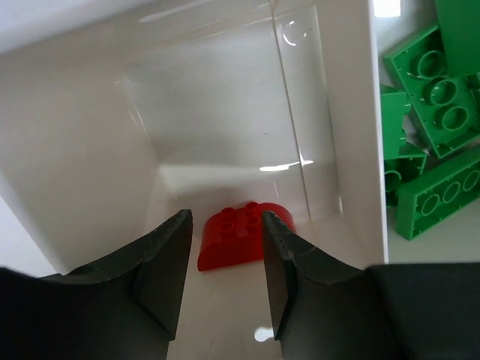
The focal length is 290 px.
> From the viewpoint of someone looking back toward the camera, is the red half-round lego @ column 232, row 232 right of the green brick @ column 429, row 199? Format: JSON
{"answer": "yes"}
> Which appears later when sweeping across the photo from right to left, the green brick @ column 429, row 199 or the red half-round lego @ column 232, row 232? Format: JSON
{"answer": "the red half-round lego"}
